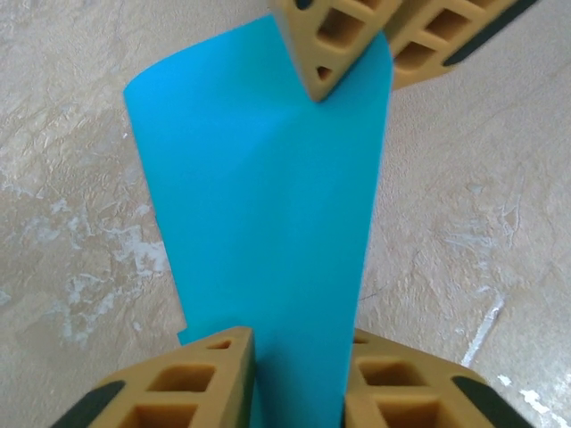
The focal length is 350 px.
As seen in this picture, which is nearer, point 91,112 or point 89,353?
point 89,353

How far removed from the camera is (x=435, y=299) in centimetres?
10.7

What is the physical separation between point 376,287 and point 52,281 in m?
0.107

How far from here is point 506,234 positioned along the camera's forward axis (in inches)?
4.45

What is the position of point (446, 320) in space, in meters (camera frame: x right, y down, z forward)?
(0.050, 0.033, 0.104)

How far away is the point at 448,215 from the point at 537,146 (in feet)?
0.148

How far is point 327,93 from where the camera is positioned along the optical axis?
0.107 metres

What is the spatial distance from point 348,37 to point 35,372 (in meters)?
0.133

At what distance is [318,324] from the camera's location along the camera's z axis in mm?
79

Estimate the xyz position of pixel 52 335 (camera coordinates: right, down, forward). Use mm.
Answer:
(-73, 39, 109)

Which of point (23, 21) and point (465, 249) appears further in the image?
point (23, 21)

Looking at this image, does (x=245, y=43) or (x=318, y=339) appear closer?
(x=318, y=339)

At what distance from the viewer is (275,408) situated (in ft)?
0.286

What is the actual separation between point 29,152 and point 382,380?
0.149 metres

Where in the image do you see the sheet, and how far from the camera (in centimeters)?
(268, 224), 10.6 centimeters

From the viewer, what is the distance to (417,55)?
3.91 inches

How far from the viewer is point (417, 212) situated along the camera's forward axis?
11.8 cm

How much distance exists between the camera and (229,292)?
105mm
